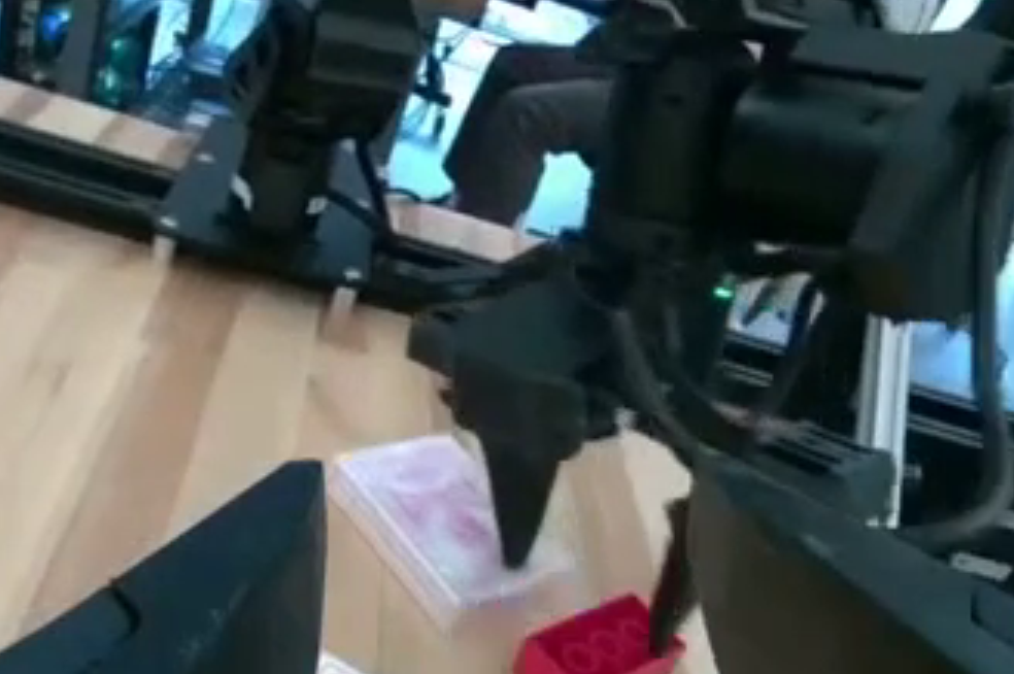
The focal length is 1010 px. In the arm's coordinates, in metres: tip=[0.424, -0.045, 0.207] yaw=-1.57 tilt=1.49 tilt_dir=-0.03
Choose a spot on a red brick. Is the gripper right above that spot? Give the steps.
Red brick: pixel (598, 660)
Where the gripper would land: below the image
Error right in the image ≈ 0.111 m
Error up in the image ≈ 0.198 m
Image right, in the arm's axes = (cos(yaw), sin(yaw)) = (cos(-1.57), sin(-1.57)) = (0.001, -1.000)
Image up, in the arm's axes = (-sin(yaw), cos(yaw)) = (1.000, 0.001)
Move = error right × image right + error up × image up = 0.111 × (0.001, -1.000) + 0.198 × (1.000, 0.001) = (0.198, -0.111) m
New position = tip + move = (0.424, -0.045) + (0.198, -0.111) = (0.622, -0.156) m
Distance to move = √(0.198² + (-0.111)²) = 0.227 m
Lined up (within 0.02 m)? 0.227 ≥ 0.02, so no
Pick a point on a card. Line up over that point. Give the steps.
Card: pixel (434, 511)
Where the gripper would land: below the image
Error right in the image ≈ 0.049 m
Error up in the image ≈ 0.281 m
Image right, in the arm's axes = (cos(yaw), sin(yaw)) = (cos(-1.57), sin(-1.57)) = (0.001, -1.000)
Image up, in the arm's axes = (-sin(yaw), cos(yaw)) = (1.000, 0.001)
Move = error right × image right + error up × image up = 0.049 × (0.001, -1.000) + 0.281 × (1.000, 0.001) = (0.281, -0.049) m
New position = tip + move = (0.424, -0.045) + (0.281, -0.049) = (0.705, -0.094) m
Distance to move = √(0.281² + (-0.049)²) = 0.285 m
Lined up before the move (within 0.02 m)? 0.285 ≥ 0.02, so no
